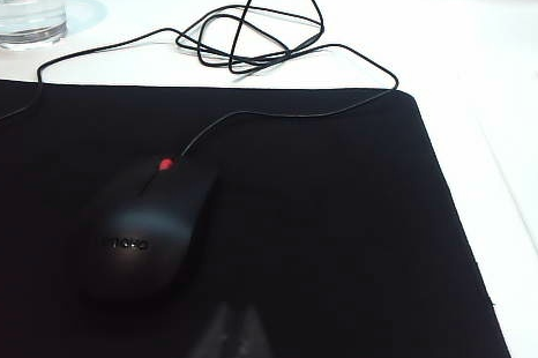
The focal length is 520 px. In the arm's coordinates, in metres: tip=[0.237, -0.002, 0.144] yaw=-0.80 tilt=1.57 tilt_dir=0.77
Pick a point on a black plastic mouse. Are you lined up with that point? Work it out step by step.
Black plastic mouse: at (142, 228)
Going straight down, the gripper lands: below the picture
Error right in the picture ~ -0.060 m
Error up in the picture ~ 0.124 m
Picture right, in the arm's axes = (cos(yaw), sin(yaw)) = (cos(-0.80), sin(-0.80)) = (0.697, -0.717)
Picture up, in the arm's axes = (-sin(yaw), cos(yaw)) = (0.717, 0.697)
Move = error right * picture right + error up * picture up = -0.060 * (0.697, -0.717) + 0.124 * (0.717, 0.697) = (0.047, 0.129) m
Goal = tip + move = (0.237, -0.002) + (0.047, 0.129) = (0.284, 0.127) m
Length of the move = sqrt(0.047**2 + 0.129**2) = 0.137 m
Lined up (within 0.02 m)? 0.137 >= 0.02, so no
